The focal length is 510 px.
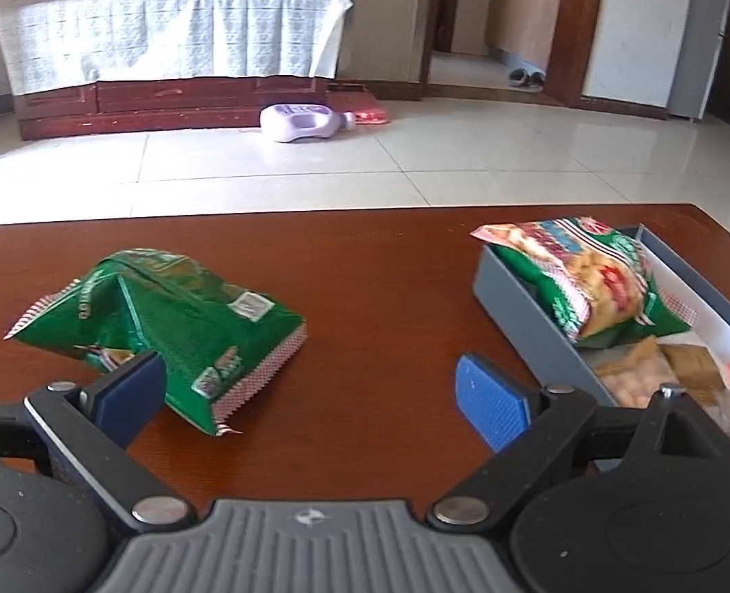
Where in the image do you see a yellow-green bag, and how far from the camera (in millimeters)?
(594, 282), 269 millimeters

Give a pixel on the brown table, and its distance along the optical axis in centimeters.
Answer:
(369, 289), 35.7 centimeters

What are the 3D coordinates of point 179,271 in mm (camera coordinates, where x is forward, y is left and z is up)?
(262, 99, 13)

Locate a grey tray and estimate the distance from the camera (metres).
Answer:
(518, 316), 0.310 metres

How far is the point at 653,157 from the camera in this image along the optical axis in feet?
6.99

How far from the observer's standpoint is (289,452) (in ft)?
0.81

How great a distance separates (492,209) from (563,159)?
5.446 feet

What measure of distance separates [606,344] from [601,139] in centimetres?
230.6

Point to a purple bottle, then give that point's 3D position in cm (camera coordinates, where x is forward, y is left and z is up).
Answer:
(306, 123), at (166.4, 19.6, 59.0)

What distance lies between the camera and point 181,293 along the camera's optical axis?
0.792ft

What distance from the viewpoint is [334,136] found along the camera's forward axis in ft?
5.84

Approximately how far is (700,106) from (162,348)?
3.99 m

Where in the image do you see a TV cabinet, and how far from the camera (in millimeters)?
(176, 37), 1472 millimeters

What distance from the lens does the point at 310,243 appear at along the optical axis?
1.285 ft

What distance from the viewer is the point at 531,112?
2.39 metres

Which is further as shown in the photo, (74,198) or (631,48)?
(631,48)

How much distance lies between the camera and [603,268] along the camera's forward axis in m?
0.28

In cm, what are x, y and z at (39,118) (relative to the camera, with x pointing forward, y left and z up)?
(149.7, 117.6, 62.8)

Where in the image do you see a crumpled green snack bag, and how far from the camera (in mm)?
(163, 329), 218 mm

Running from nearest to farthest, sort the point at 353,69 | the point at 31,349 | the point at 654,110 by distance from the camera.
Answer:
the point at 31,349
the point at 353,69
the point at 654,110

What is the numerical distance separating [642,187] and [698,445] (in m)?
2.06

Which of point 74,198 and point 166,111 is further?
point 166,111

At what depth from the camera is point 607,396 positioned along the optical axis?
0.23 m
